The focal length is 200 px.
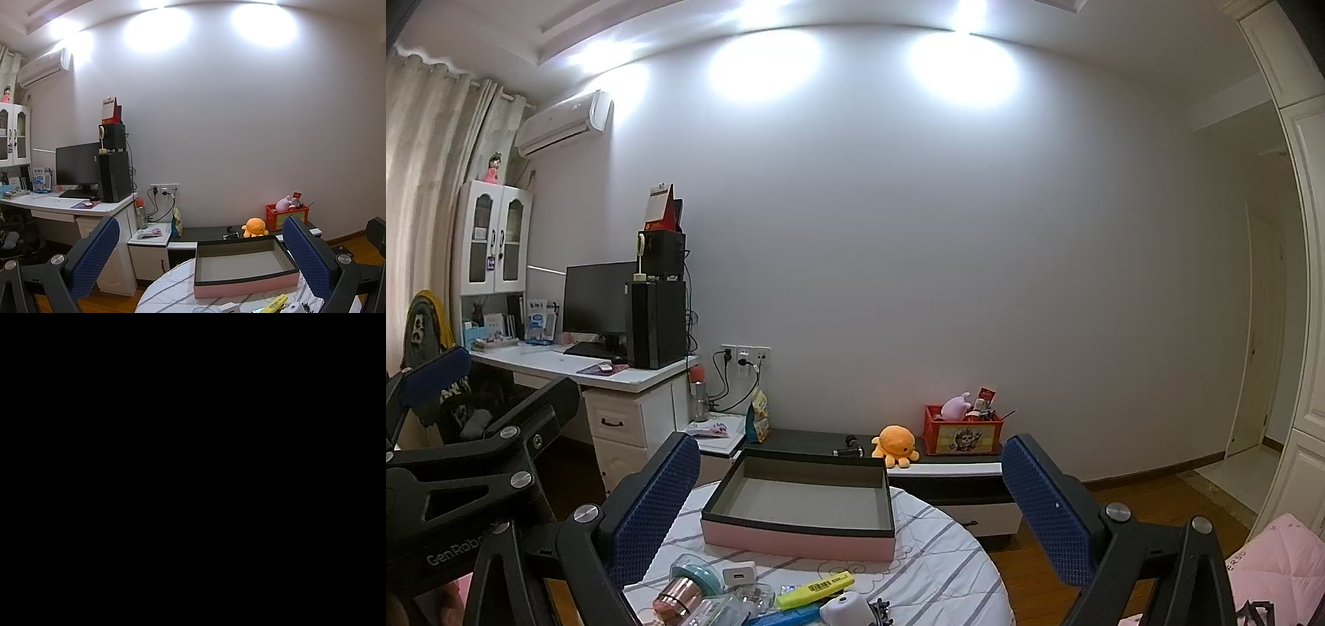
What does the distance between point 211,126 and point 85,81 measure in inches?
52.36

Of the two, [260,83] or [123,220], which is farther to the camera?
[260,83]

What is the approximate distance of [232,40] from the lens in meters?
1.542

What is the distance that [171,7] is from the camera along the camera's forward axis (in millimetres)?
1572

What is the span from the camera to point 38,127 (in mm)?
1743

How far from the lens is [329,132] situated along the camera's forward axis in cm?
150.2

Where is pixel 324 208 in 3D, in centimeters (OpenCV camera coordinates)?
(124.9, 48.9, 152.8)

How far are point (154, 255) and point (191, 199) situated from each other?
0.558 metres

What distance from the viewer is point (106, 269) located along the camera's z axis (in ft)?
3.767

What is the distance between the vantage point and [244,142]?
1.567 metres

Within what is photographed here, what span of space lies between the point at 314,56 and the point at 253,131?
1051mm

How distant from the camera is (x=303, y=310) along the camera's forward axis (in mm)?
268

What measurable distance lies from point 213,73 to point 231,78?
158mm

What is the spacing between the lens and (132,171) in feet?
5.403

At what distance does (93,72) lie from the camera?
1658mm

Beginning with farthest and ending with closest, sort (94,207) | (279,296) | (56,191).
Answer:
1. (56,191)
2. (94,207)
3. (279,296)

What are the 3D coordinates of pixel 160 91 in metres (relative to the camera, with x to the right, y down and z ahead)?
(-0.286, -0.553, 1.609)

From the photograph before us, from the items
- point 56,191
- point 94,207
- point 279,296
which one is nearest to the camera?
point 279,296

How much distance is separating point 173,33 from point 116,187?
144.0 cm

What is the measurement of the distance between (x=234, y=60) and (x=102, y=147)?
129.9 centimetres

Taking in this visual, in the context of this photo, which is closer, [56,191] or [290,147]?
[290,147]

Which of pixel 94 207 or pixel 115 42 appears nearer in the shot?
pixel 94 207

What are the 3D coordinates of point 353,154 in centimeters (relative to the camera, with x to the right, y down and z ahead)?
(159.7, -2.3, 148.2)
